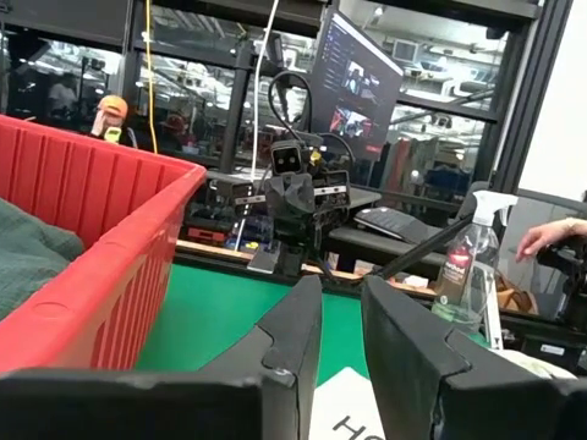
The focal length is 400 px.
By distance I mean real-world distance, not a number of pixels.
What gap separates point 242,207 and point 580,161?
352.4 cm

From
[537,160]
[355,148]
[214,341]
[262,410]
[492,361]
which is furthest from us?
[537,160]

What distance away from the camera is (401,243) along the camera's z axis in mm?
1099

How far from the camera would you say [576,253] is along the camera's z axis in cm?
75.7

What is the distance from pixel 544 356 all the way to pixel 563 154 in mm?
3100

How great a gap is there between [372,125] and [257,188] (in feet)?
3.056

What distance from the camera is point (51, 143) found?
53.7cm

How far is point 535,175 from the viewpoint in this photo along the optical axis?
328.2cm

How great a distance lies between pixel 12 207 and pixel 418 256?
65.9 centimetres

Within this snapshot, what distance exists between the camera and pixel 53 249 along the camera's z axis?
45.4 cm

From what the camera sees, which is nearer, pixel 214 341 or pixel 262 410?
pixel 262 410

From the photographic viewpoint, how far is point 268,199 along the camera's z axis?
620mm

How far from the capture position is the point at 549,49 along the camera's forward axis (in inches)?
27.00

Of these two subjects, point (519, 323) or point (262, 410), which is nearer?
point (262, 410)

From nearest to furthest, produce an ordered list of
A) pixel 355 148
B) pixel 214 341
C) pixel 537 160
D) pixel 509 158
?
pixel 214 341 < pixel 509 158 < pixel 355 148 < pixel 537 160

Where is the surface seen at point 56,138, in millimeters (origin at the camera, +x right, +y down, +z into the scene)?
(-322, -110, 537)

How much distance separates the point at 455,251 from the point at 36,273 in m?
0.649

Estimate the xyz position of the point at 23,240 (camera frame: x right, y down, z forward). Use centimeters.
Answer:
(-29.3, 2.2, 42.8)

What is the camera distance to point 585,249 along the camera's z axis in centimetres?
73.1

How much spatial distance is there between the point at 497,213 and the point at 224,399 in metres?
0.740

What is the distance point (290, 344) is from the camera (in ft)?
0.216

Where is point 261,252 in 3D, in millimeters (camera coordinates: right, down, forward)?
(-72, 72, 881)
